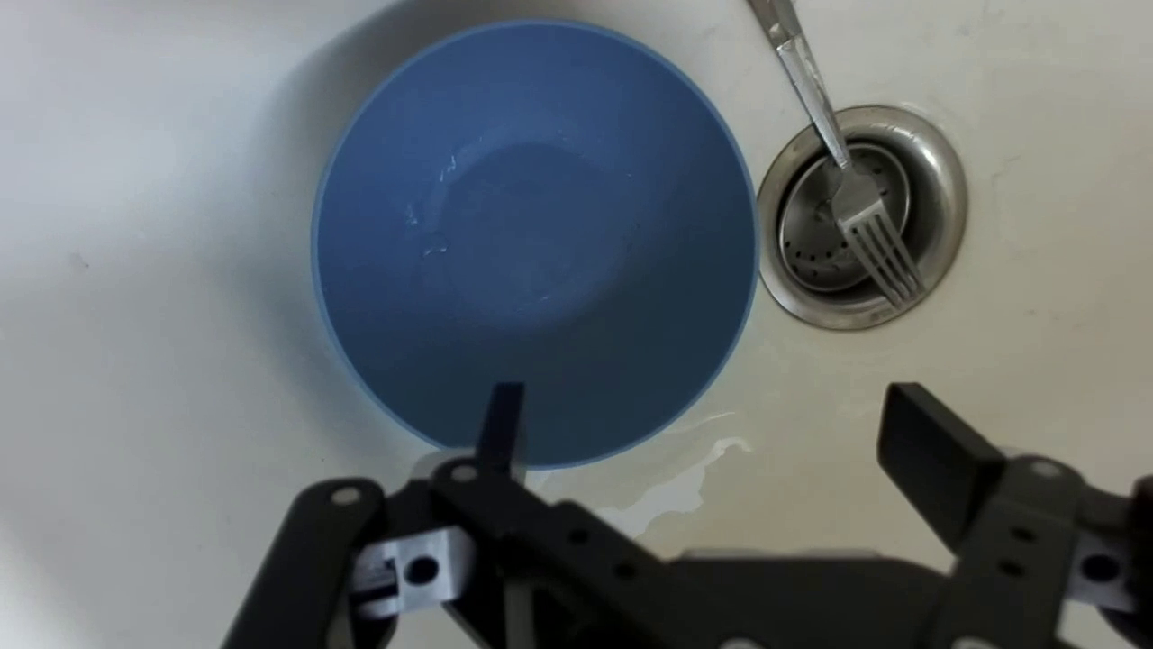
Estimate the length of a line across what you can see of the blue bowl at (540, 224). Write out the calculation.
True size ≈ 17.1 cm
Edges: (313, 246), (756, 246)
Size in pixels = 756 − 313 = 443 px
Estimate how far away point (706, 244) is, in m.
0.293
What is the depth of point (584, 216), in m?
0.325
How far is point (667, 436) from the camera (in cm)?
36.1
